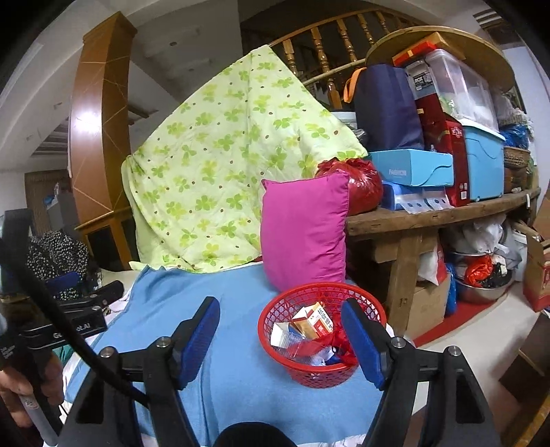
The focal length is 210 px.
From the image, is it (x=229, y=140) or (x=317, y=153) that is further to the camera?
(x=229, y=140)

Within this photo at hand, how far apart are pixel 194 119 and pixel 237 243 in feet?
2.804

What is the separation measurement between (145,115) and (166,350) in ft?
15.699

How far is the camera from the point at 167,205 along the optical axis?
46.23 inches

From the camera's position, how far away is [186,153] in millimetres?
1150

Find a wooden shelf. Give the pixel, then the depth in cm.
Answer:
(437, 213), 52.2 cm

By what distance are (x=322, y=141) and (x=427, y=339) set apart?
1.014m

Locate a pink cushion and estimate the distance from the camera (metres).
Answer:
(303,234), 0.510 metres

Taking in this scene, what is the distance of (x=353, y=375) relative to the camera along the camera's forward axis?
14.18 inches

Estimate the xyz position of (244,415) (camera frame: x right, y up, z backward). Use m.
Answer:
(-0.067, -0.336, -0.305)

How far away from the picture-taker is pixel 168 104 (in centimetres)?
301.2

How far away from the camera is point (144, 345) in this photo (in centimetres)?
51.5

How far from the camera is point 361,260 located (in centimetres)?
99.5

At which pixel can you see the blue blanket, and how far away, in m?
(237,360), 0.444 m

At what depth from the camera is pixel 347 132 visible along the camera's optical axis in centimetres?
69.6

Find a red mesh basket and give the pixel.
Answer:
[275,313]

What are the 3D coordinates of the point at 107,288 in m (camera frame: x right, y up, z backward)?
(-0.163, -0.044, -0.149)

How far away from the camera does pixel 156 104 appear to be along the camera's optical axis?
281.7 centimetres

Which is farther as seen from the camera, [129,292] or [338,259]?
[129,292]

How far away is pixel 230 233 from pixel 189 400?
3.073 feet

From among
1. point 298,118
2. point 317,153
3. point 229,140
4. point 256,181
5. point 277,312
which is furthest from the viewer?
point 229,140
